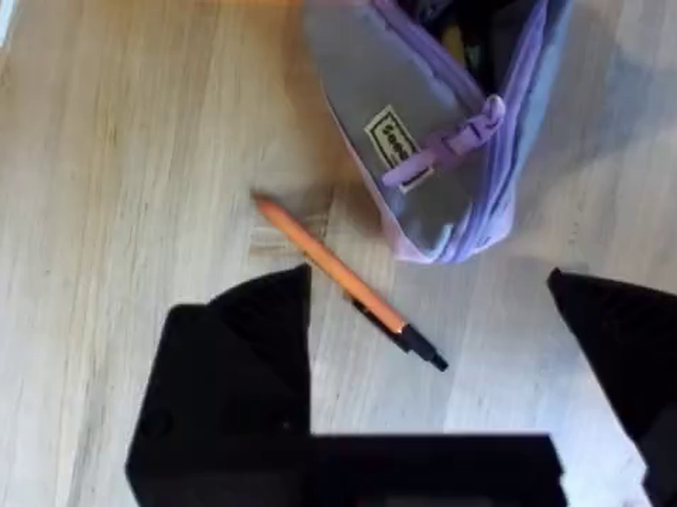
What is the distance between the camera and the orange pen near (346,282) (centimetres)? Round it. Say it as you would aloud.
thirty-one centimetres
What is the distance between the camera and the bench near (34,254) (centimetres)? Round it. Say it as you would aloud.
thirty-three centimetres
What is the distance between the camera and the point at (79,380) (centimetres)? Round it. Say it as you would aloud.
thirty-three centimetres
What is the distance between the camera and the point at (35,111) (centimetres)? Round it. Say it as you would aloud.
thirty-three centimetres
